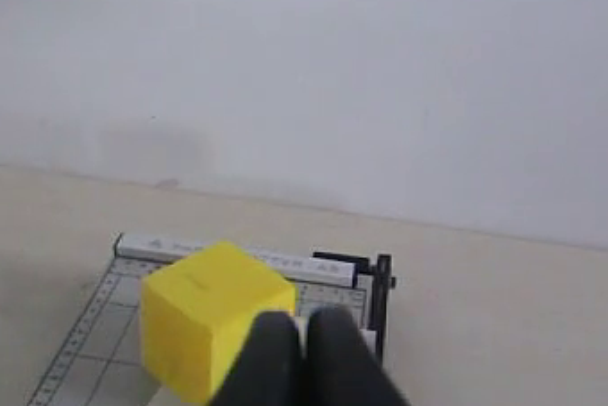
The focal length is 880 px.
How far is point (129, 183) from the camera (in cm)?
75.6
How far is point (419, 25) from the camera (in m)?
0.657
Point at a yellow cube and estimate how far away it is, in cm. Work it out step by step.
Location: (204, 299)
Edges: (147, 369), (253, 258)
Apparent span = sqrt((253 - 147)**2 + (369 - 258)**2) = 153 px
Real span ~ 8.4 cm
Distance from the camera = focal length * real span / apparent span = 880 * 8.4 / 153 = 48.3 cm
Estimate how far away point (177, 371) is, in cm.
47.2
